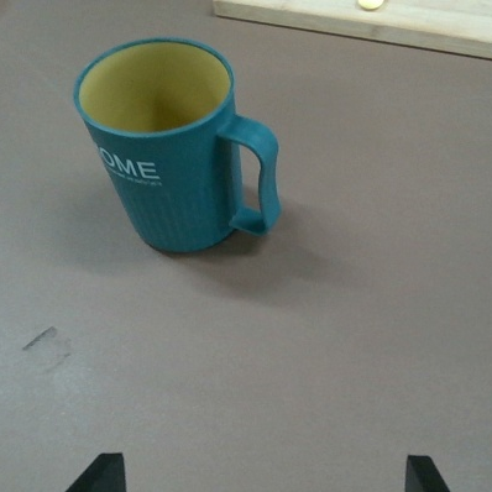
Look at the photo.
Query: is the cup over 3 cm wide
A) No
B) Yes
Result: B
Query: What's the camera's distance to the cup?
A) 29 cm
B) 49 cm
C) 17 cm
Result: A
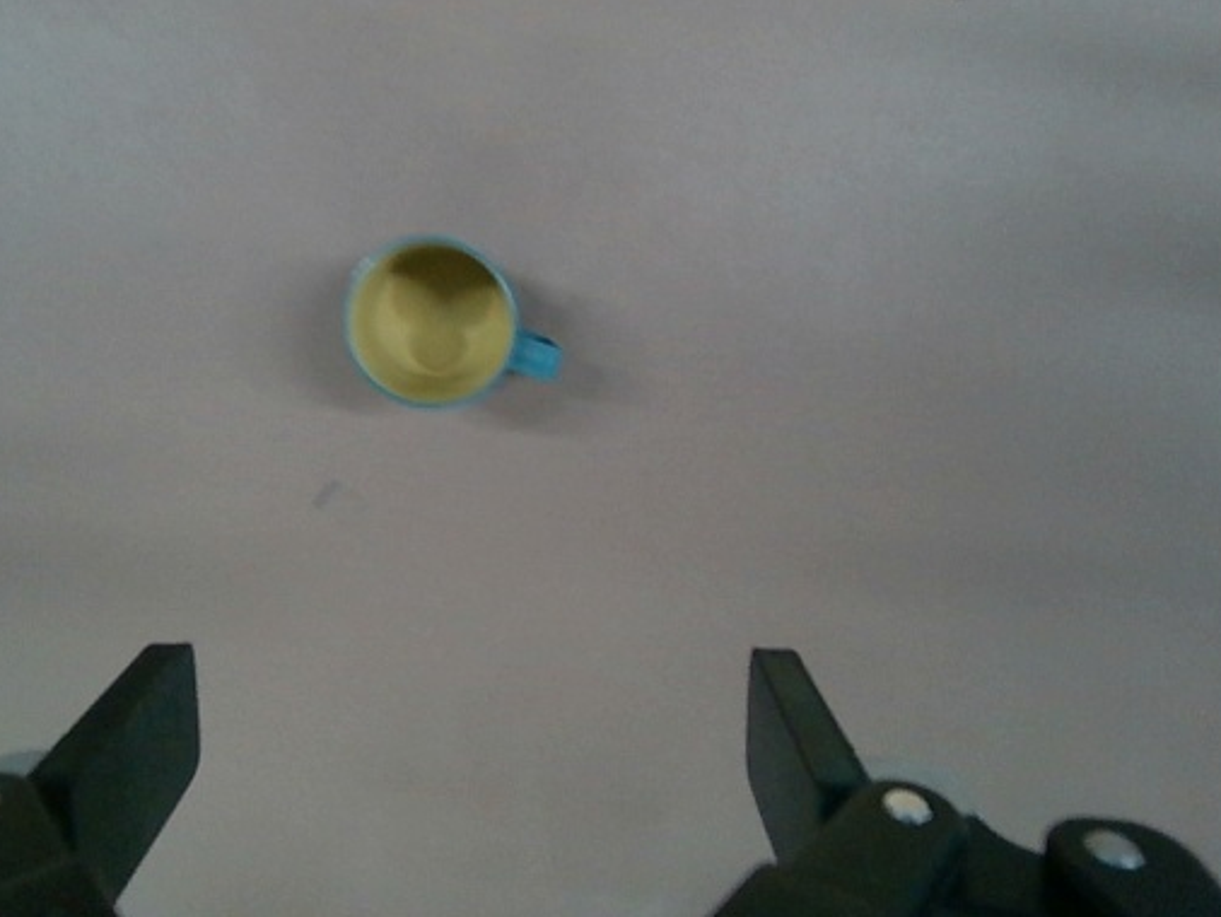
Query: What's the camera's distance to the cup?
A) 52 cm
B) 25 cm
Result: A
